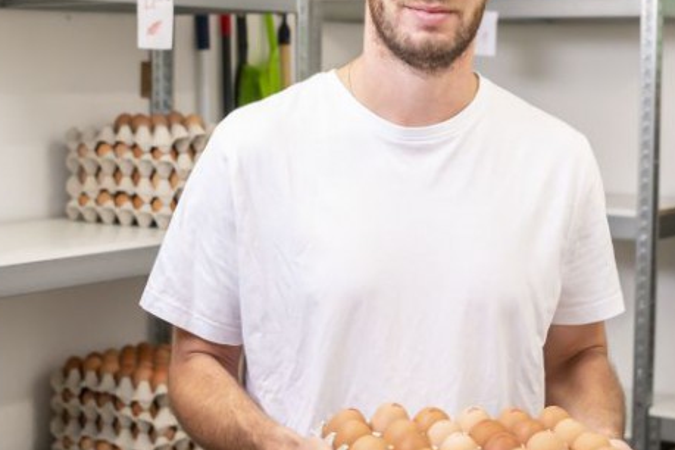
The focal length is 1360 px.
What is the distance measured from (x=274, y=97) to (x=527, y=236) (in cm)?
39

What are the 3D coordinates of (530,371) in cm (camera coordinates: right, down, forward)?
(26, 20, 184)

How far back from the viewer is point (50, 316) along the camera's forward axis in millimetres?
3505

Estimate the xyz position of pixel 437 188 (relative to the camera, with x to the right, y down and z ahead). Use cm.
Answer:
(13, -5, 179)

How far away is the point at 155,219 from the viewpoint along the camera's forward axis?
3.17m

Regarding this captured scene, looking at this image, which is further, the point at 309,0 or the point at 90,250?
the point at 309,0

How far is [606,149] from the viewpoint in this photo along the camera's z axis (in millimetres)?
4339

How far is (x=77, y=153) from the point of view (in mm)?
3357

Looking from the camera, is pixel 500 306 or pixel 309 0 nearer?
pixel 500 306

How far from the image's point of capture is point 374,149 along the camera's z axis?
178 centimetres

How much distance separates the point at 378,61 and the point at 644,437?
232cm

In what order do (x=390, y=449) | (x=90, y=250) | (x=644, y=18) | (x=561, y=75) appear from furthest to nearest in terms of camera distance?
(x=561, y=75), (x=644, y=18), (x=90, y=250), (x=390, y=449)

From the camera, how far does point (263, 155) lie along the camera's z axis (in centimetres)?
180

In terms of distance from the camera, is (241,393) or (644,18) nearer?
(241,393)

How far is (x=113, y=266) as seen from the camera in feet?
9.63

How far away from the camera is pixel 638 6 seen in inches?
141

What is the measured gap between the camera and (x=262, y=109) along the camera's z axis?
1.83 meters

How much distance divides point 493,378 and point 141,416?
62.3 inches

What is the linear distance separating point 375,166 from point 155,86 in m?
2.00

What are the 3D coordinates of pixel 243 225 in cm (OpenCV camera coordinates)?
(-12, 0, 180)

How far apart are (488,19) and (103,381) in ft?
4.76

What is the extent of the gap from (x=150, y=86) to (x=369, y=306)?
207 centimetres

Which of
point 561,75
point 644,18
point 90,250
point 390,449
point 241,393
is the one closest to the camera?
point 390,449
